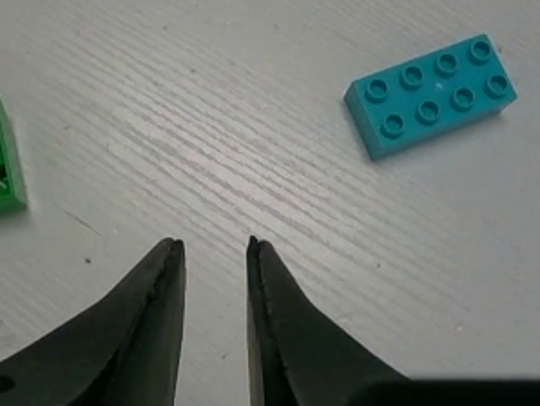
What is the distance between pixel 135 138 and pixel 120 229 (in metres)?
0.039

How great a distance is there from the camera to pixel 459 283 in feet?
0.988

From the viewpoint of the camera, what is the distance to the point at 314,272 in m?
0.297

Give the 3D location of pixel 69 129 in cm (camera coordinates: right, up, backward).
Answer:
(-8.6, 3.1, -30.0)

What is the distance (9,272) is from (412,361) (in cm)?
16.8

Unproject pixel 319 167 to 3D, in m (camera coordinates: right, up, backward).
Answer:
(0.021, 0.015, -0.306)

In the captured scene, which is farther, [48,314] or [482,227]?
[482,227]

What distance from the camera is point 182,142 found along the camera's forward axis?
303mm

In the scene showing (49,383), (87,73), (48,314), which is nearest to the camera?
(49,383)

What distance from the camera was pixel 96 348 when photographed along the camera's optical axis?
0.089 meters

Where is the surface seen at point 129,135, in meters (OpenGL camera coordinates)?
(-0.060, 0.029, -0.302)

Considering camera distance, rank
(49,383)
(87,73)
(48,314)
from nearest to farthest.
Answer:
(49,383) < (48,314) < (87,73)

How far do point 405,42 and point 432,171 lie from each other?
2.37 inches

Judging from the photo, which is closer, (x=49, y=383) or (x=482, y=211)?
(x=49, y=383)

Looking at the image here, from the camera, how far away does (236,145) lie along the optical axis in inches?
12.00

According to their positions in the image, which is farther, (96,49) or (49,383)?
(96,49)

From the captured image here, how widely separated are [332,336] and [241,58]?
23.2 cm

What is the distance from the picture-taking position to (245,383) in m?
0.286

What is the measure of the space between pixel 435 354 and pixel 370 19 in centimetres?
14.9

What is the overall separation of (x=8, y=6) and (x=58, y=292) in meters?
0.130

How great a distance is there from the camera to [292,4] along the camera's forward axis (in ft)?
1.048

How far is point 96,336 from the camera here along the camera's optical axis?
93mm

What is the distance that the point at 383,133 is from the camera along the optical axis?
11.46 inches
